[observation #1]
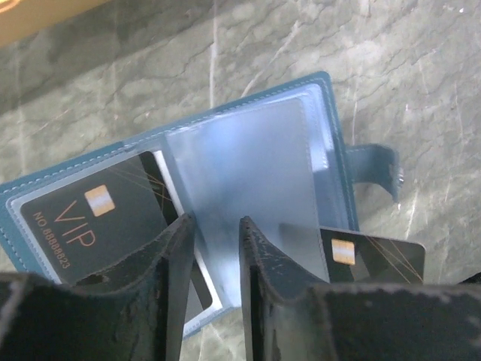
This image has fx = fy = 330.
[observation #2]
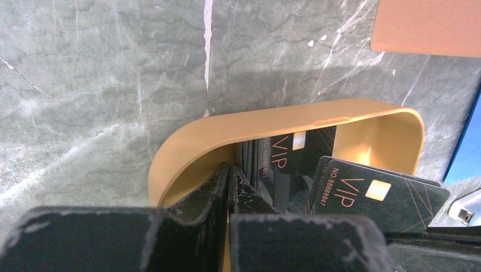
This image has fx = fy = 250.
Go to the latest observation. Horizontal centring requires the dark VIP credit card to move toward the left.
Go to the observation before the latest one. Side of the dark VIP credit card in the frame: left.
